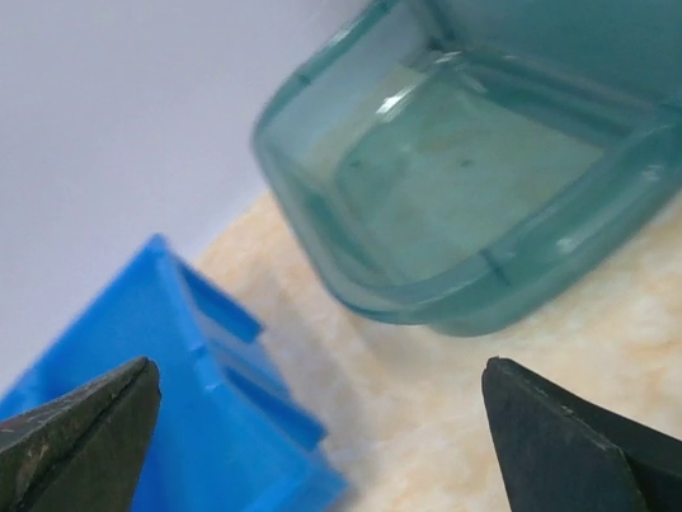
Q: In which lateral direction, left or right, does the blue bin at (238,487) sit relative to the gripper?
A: left
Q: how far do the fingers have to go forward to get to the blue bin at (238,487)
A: 2.4 inches
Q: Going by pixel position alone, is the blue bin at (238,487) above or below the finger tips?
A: below
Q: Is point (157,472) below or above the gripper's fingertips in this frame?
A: below
